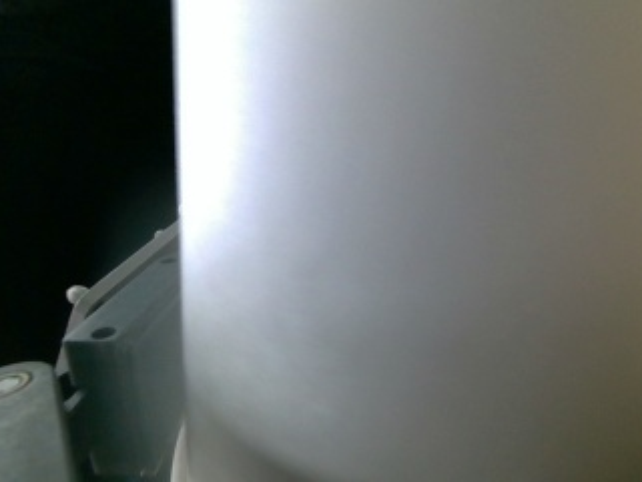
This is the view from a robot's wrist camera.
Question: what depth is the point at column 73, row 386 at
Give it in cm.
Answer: Its depth is about 6.9 cm.

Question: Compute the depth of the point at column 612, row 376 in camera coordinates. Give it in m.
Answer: Somewhere near 0.052 m.

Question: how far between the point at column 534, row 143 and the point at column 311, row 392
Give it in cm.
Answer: Just about 3.8 cm.

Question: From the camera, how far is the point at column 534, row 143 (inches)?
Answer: I'd say 1.6 in.

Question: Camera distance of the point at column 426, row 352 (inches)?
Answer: Roughly 1.9 in from the viewpoint.

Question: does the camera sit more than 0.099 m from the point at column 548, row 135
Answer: nope

